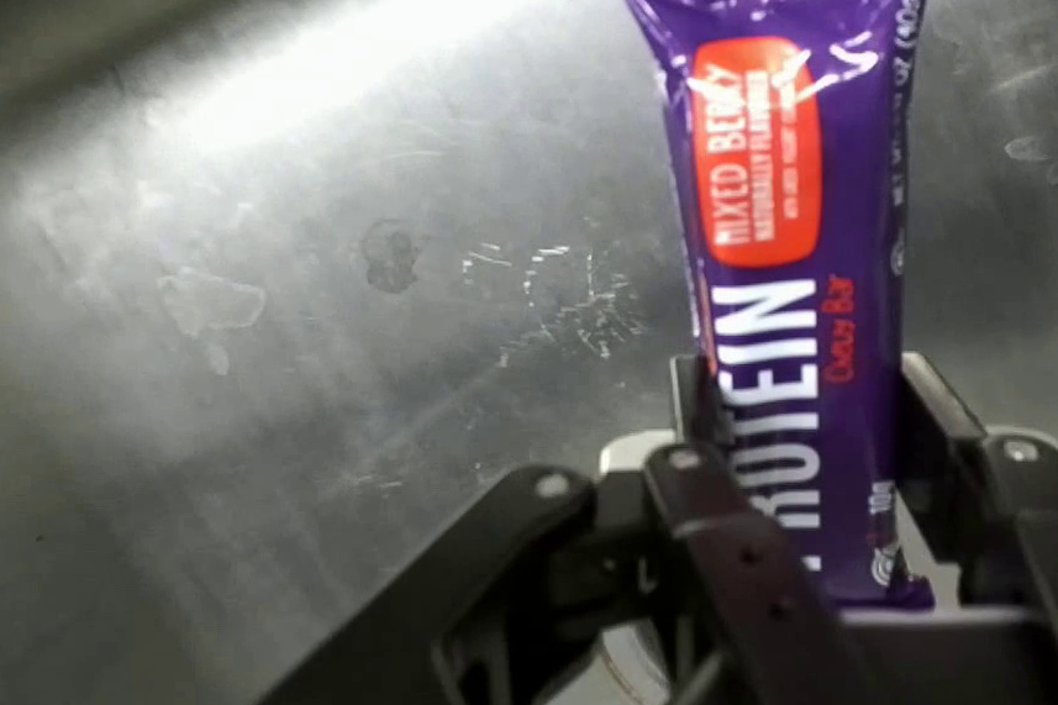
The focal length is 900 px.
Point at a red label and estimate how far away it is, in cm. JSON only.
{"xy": [757, 117], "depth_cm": 13.2}
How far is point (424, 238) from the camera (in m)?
0.288
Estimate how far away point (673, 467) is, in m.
0.123
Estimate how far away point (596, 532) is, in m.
0.119
